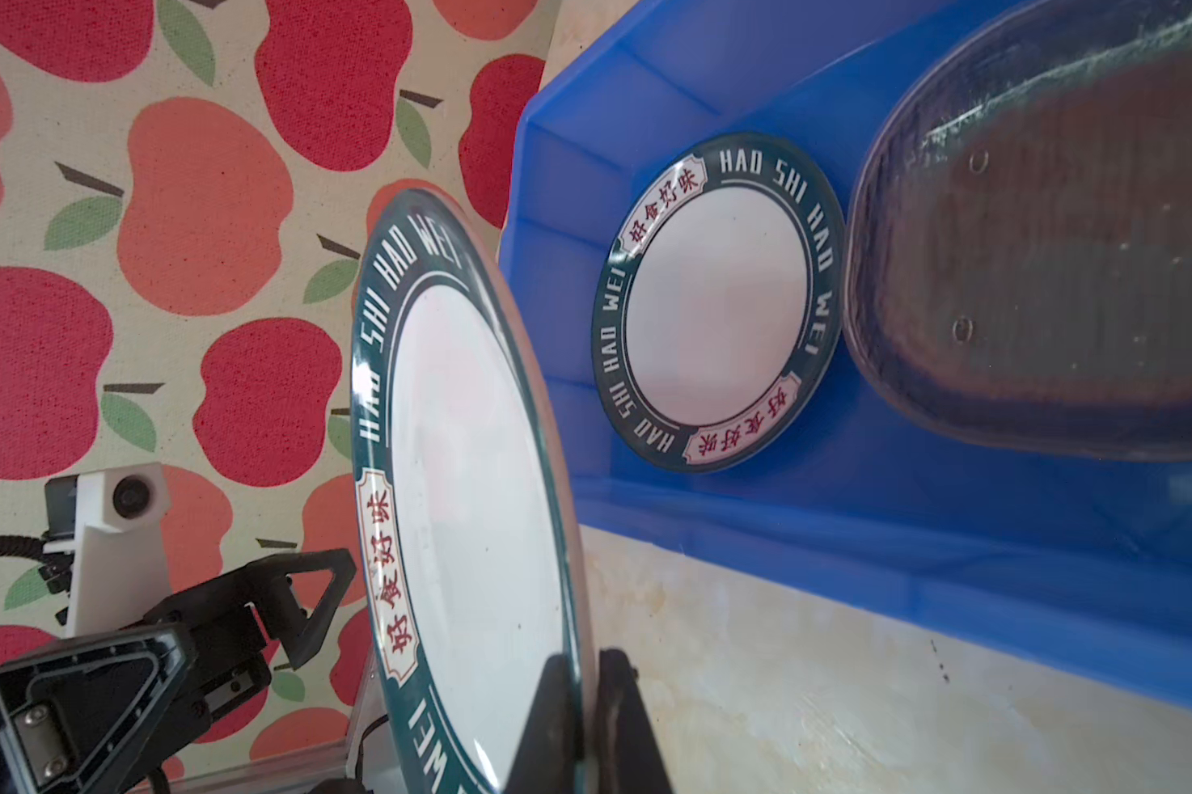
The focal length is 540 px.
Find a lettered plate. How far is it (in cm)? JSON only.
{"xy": [723, 274], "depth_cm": 31.2}
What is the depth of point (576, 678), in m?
0.082
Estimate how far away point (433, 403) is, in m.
0.172
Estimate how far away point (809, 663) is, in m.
0.253
